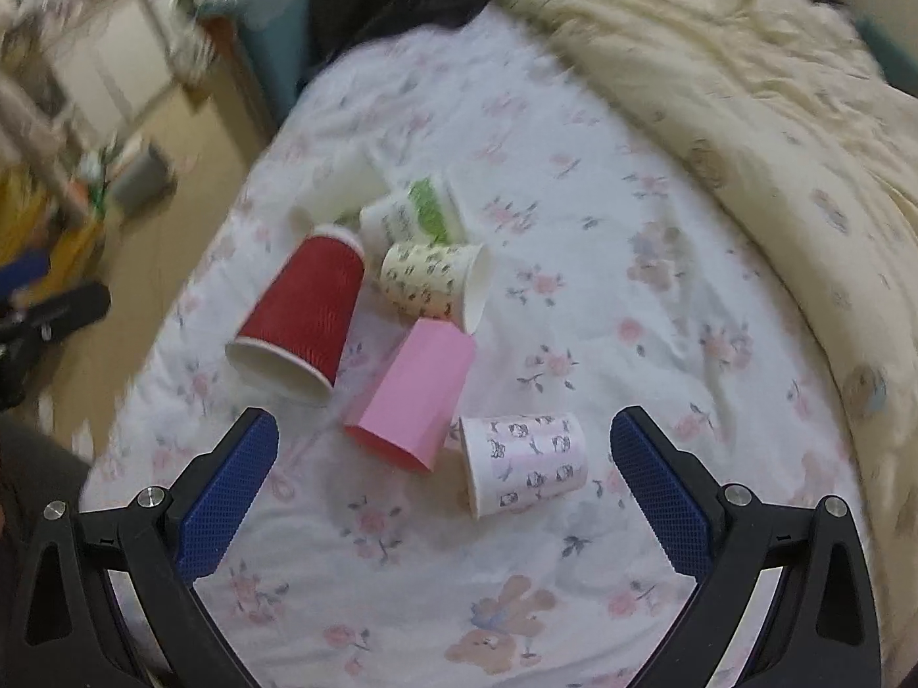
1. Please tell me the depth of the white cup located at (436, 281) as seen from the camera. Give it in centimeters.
28.9 cm
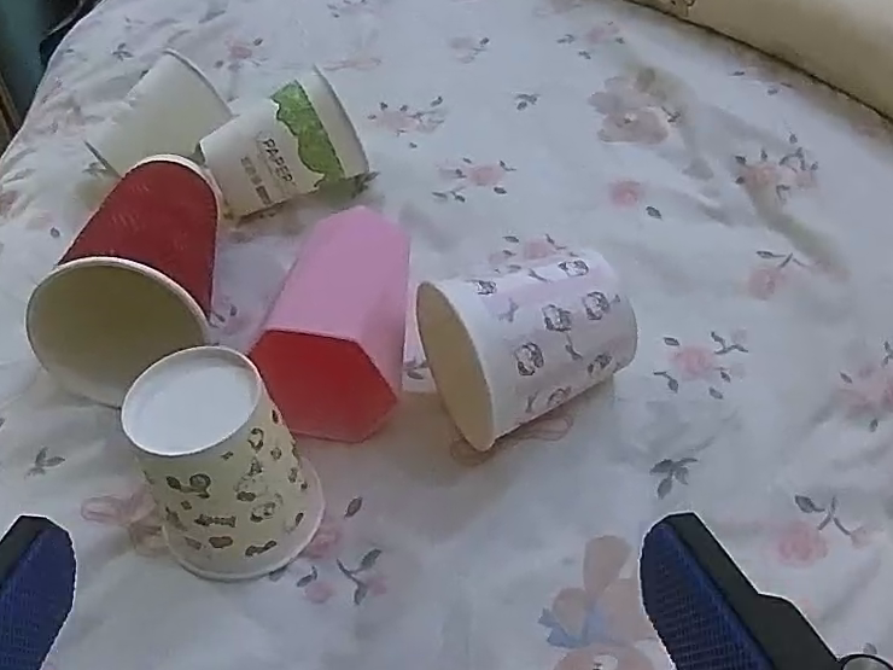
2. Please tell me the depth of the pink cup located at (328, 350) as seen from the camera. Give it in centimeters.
28.8 cm
